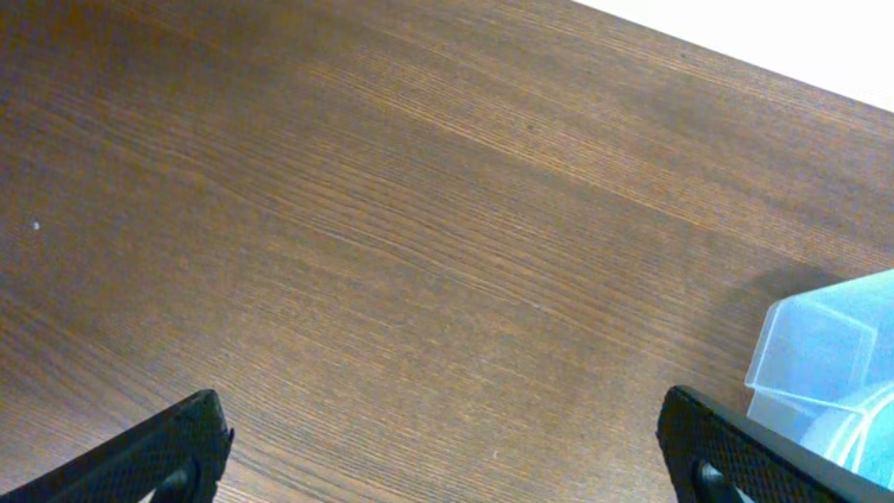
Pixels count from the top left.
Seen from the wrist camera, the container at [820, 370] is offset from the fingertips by 0.253 metres right.
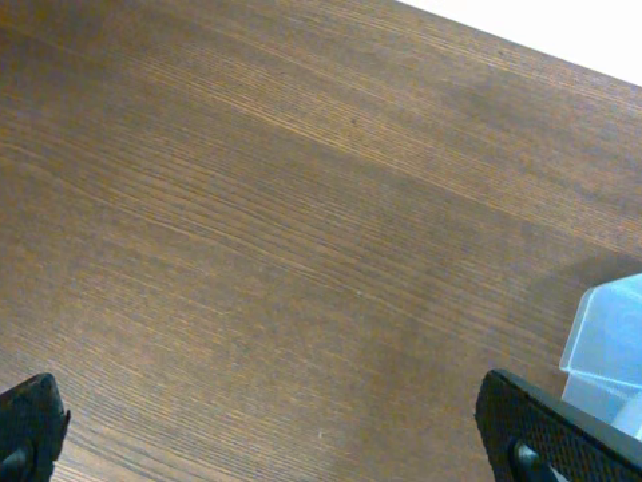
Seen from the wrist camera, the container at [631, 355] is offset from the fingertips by 0.254 metres right.
